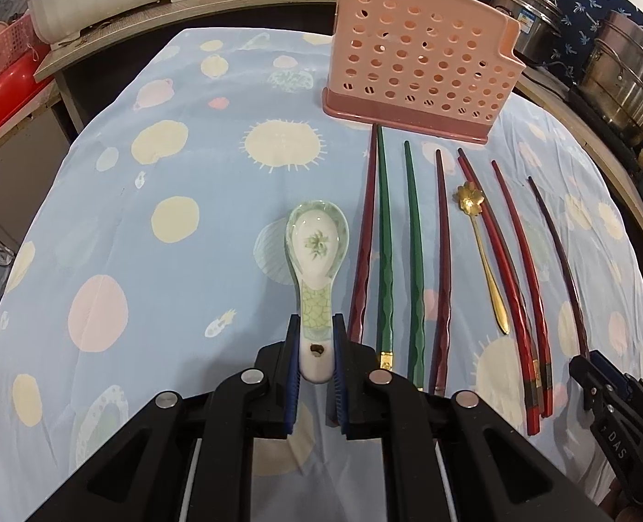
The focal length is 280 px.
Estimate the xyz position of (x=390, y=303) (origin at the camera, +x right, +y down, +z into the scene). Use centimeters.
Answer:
(3.9, 2.4, 15.6)

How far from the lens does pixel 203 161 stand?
0.631 ft

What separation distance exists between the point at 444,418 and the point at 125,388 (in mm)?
145

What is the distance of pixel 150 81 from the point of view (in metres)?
0.24

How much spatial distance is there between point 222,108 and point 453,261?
237 millimetres

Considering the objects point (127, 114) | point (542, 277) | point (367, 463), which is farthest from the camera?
point (127, 114)

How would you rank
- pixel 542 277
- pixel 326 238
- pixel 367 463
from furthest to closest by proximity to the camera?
pixel 542 277 > pixel 326 238 > pixel 367 463

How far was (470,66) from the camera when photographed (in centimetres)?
17.9

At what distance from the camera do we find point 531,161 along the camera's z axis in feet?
0.85

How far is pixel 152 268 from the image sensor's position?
0.486 feet

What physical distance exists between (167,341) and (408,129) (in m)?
0.26

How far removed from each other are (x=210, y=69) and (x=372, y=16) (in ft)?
0.67

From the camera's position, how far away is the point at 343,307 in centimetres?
15.4

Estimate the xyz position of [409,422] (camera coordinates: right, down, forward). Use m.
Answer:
(0.021, 0.039, 0.058)

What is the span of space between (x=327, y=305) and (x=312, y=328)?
16mm

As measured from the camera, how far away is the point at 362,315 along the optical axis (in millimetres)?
151

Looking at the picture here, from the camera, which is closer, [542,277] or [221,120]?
[542,277]

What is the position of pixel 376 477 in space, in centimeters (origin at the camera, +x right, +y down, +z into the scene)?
(2.8, 10.9, 10.9)

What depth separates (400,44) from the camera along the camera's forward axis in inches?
6.82

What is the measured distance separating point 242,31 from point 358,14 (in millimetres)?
275

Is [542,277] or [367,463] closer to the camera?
[367,463]

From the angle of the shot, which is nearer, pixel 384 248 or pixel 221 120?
pixel 384 248

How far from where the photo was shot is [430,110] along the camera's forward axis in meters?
0.23
